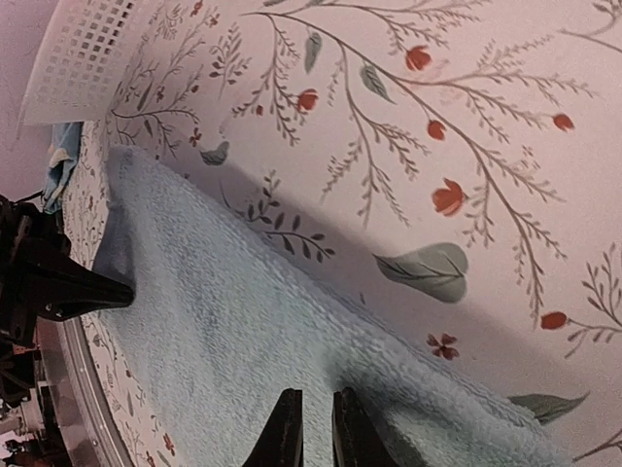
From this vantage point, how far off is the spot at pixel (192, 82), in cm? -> 20.4 cm
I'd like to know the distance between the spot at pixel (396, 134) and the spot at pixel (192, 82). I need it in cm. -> 16.0 cm
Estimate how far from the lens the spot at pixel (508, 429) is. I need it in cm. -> 8.0 cm
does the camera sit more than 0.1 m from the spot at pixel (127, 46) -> yes
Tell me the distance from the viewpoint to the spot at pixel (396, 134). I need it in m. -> 0.115 m
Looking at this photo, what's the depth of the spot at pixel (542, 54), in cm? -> 8.2 cm
